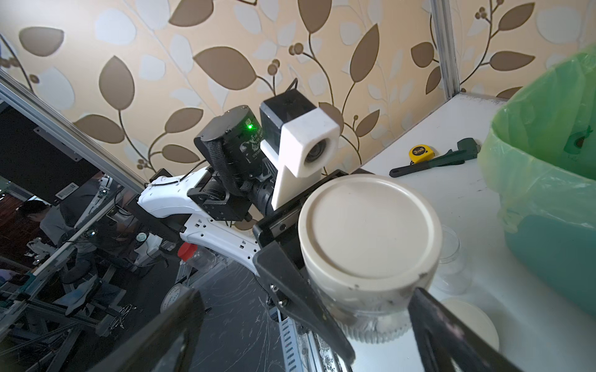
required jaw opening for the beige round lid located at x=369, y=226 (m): 0.079
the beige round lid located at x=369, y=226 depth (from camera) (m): 0.126
